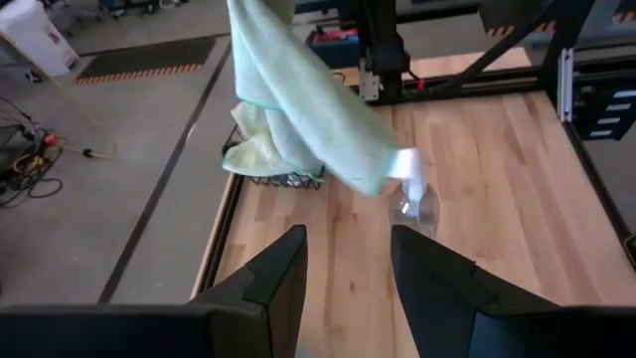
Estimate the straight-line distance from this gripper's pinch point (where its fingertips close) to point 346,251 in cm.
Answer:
53.0

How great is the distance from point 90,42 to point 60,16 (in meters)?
0.871

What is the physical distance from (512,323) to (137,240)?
2109mm

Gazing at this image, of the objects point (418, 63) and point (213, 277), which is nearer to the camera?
point (213, 277)

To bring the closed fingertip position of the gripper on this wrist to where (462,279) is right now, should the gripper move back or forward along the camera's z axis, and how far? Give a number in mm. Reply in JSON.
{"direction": "back", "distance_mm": 42}

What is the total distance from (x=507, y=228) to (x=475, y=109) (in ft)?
1.067

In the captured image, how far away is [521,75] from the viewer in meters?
0.798

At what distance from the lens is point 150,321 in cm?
3.5

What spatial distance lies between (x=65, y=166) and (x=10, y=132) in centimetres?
66.0

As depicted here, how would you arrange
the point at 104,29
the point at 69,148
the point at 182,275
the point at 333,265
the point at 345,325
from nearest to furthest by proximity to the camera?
the point at 345,325 → the point at 333,265 → the point at 182,275 → the point at 69,148 → the point at 104,29

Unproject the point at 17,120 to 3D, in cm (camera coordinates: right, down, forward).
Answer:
(-260.3, -52.7, 273.5)

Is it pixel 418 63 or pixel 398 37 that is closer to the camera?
pixel 398 37

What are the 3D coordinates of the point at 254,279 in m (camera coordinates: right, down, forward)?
(-0.014, 0.021, 0.068)

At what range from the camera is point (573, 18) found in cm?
63.8

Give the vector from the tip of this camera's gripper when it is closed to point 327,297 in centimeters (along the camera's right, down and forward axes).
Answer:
(0.2, 18.9, 46.9)

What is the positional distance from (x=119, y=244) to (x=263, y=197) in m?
1.537

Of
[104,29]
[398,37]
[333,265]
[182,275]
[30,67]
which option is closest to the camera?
[333,265]

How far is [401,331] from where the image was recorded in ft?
1.710

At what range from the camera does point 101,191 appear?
84.38 inches

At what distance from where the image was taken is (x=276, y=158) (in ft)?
1.988

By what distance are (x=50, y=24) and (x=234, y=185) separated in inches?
149.43

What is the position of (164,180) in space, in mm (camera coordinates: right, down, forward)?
(-1017, -11, 2087)

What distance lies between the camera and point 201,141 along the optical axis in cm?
225.1

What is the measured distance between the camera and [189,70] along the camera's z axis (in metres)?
2.881

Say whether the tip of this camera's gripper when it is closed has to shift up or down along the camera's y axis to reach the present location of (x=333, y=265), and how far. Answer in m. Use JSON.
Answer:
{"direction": "down", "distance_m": 0.139}

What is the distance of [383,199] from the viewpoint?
67.9 centimetres
